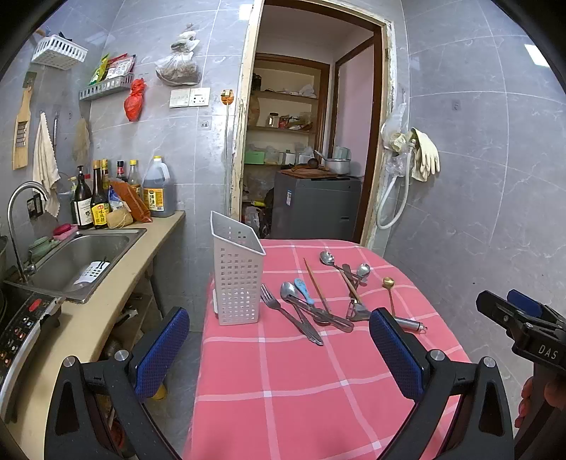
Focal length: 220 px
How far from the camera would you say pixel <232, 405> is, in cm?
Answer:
roughly 21.2 centimetres
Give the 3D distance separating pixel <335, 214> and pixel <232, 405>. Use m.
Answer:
roughly 1.392 metres
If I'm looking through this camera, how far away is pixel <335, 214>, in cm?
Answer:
roughly 146.5 centimetres
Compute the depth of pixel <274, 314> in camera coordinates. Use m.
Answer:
roughly 0.396 metres
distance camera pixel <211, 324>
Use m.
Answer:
roughly 0.351 metres
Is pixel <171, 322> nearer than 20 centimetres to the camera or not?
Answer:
yes
